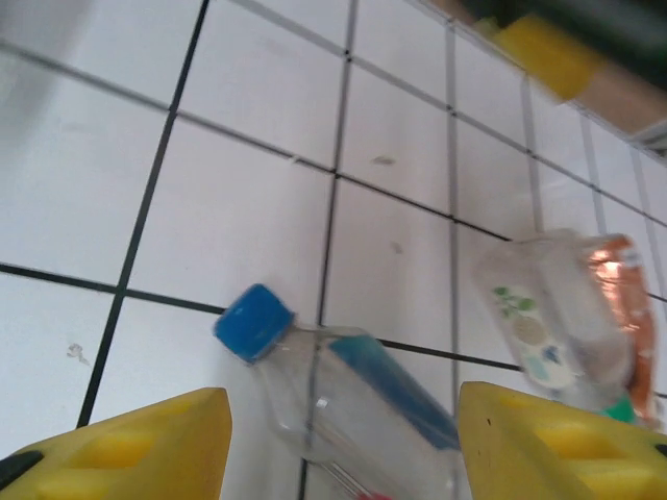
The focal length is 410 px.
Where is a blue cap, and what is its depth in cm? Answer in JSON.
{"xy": [255, 322], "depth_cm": 17.4}
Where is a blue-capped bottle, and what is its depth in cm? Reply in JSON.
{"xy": [348, 408], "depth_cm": 22.0}
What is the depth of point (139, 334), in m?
0.181
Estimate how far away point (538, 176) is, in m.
0.377
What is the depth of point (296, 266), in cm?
22.9
